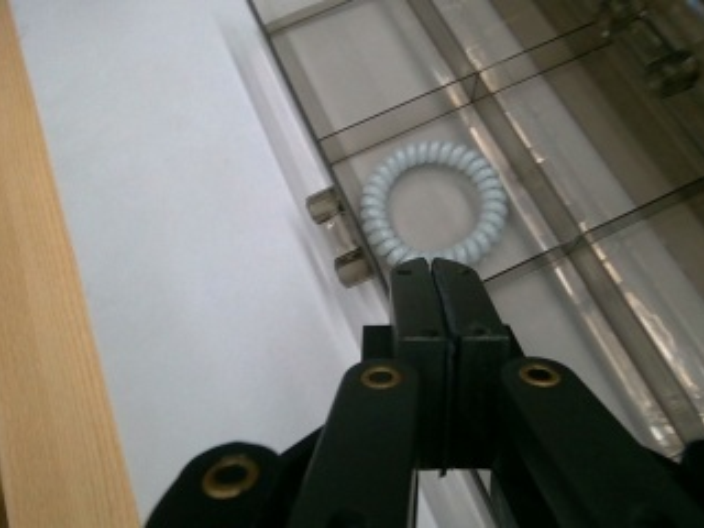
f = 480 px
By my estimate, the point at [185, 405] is 6.5 in from the camera.
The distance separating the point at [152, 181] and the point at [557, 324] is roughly 6.4 in.
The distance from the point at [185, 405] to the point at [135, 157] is 4.0 in.
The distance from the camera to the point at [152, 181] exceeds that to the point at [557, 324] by 1.3 in.
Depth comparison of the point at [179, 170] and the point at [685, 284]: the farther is the point at [179, 170].
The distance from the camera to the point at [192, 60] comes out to 8.3 in.
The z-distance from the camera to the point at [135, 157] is 7.8 in.
